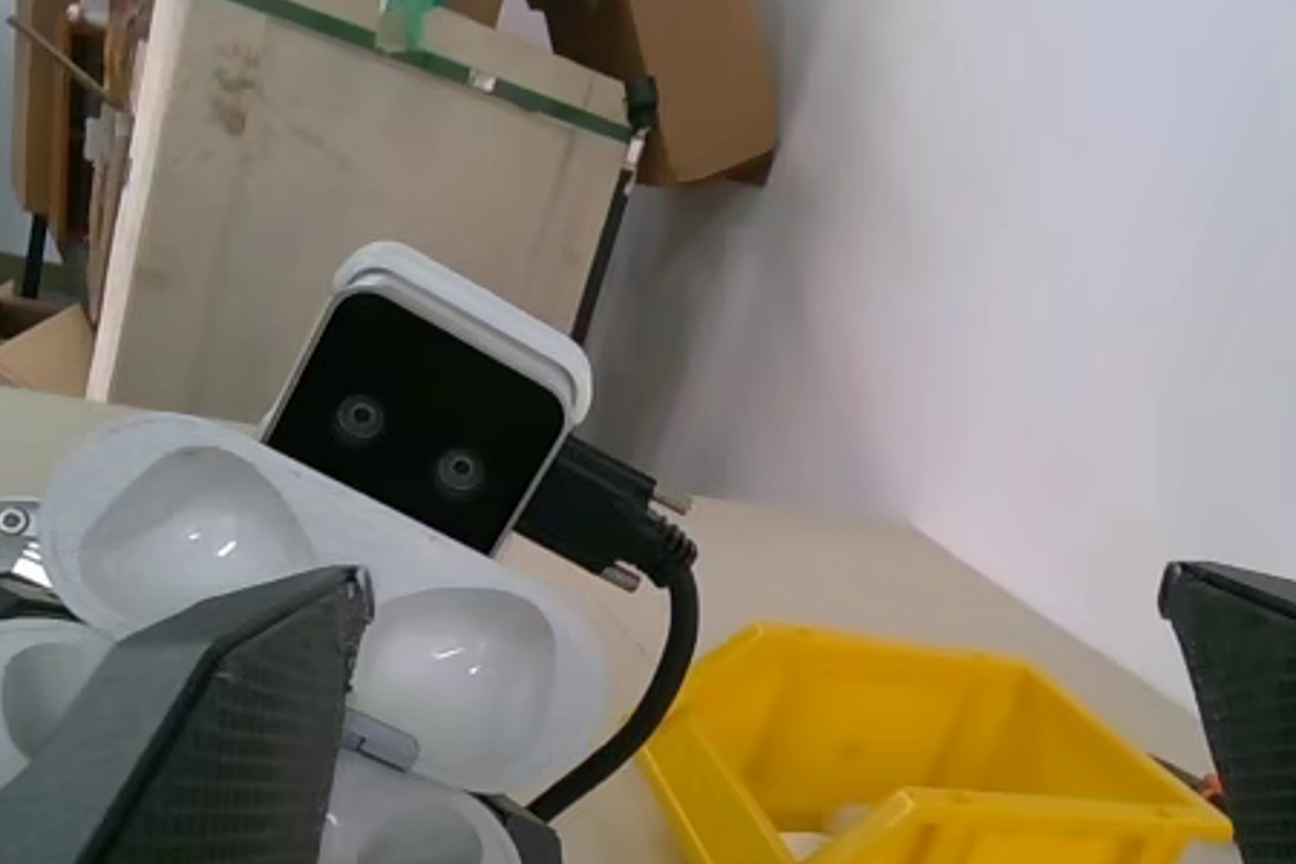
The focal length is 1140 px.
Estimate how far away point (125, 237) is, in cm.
94.3
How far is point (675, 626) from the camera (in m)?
0.215
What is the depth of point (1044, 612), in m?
0.919
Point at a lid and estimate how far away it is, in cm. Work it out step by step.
Position in the image: (171, 514)
Opposite edges: (56, 479), (598, 727)
Size in pixels = sqrt((598 - 56)^2 + (727 - 479)^2) = 596 px
Real size ≈ 5.8 cm
Depth = focal length * real size / size in pixels = 1140 * 5.8 / 596 = 11.1 cm
